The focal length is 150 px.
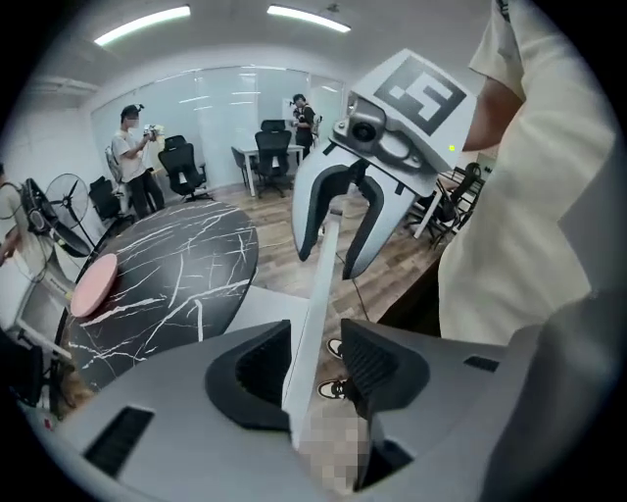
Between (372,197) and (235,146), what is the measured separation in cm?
334.5

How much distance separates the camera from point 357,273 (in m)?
0.13

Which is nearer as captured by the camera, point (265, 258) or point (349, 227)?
point (265, 258)

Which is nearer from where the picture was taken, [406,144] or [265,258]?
[406,144]

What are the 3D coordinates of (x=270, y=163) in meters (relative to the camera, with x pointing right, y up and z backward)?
(-0.637, 1.267, -1.938)

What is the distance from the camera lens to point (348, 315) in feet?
3.26

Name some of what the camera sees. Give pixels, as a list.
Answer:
- backrest (319, 294)

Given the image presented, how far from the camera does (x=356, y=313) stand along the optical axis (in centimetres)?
100.5

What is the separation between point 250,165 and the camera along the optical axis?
2.04 meters

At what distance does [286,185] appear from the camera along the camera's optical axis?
2.66 meters

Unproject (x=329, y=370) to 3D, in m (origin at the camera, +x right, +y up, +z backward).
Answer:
(0.091, -0.726, -0.745)

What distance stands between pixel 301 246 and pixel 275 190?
2646 millimetres

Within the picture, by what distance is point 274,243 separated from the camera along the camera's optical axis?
4.778 ft

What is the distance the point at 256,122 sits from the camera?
2222 millimetres

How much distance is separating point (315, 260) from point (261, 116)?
3004mm

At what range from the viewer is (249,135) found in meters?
2.33

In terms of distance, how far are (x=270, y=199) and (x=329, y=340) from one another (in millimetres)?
2081

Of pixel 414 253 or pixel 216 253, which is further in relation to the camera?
pixel 414 253
